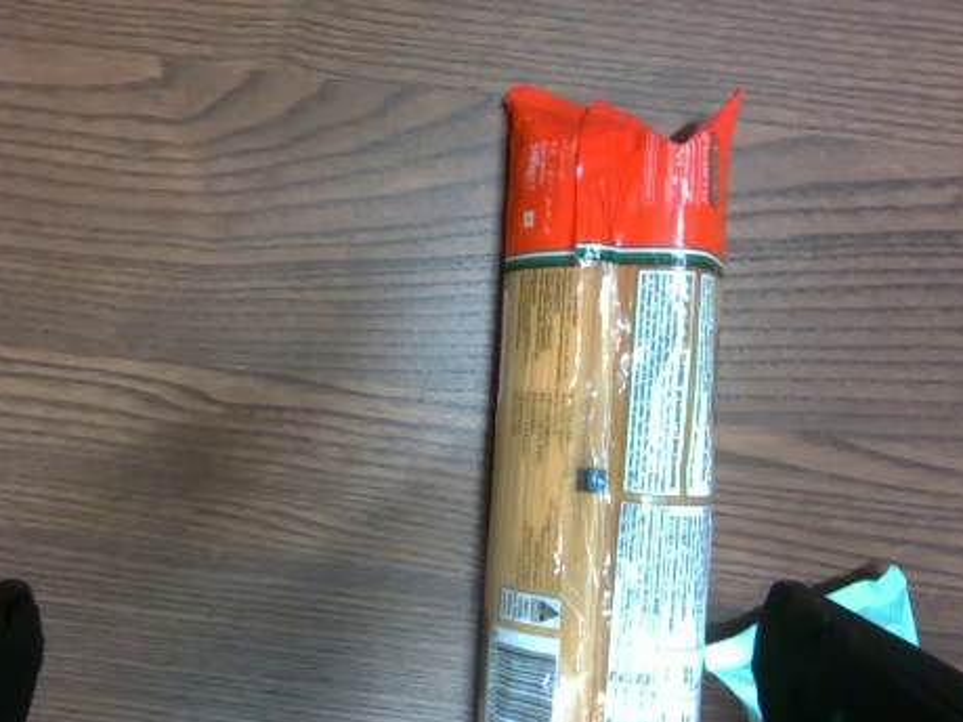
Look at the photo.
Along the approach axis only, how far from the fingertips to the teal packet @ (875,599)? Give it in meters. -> 0.129 meters
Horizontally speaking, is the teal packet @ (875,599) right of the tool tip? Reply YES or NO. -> YES
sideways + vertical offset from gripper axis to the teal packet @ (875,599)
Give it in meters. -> 0.191 meters right, 0.121 meters down
